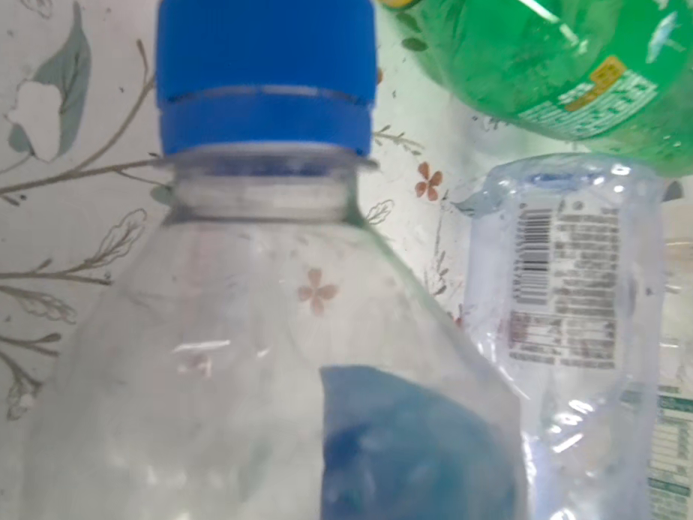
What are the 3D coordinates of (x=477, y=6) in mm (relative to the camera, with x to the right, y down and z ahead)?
(32, -60, 132)

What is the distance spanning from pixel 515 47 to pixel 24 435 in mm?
149

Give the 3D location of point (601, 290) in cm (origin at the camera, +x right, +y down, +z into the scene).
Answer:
(6.7, 0.8, 14.3)

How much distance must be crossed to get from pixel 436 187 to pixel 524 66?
47 millimetres

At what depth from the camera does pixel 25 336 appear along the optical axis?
106 millimetres

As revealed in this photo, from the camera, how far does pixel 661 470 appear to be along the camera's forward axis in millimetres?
188

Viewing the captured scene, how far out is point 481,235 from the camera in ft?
0.567

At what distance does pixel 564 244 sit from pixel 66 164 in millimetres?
131

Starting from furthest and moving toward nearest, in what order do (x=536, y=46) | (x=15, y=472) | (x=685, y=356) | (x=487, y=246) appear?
(x=685, y=356) > (x=487, y=246) > (x=536, y=46) > (x=15, y=472)

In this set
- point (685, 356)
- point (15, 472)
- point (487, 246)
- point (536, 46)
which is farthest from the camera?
point (685, 356)

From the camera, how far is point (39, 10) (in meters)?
0.106

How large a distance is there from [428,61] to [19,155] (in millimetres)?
125

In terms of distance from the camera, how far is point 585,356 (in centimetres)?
14.4

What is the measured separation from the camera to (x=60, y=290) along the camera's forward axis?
0.360 feet

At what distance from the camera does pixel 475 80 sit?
14.8cm

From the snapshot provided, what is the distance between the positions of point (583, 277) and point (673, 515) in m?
0.098

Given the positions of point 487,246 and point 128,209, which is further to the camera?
point 487,246

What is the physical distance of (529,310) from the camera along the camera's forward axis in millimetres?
149

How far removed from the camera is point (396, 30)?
0.537ft

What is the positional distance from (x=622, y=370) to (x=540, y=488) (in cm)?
3.7

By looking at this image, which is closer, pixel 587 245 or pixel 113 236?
pixel 113 236

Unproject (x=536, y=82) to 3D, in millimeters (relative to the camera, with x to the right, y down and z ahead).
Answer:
(50, -45, 143)

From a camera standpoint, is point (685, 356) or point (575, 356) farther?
point (685, 356)
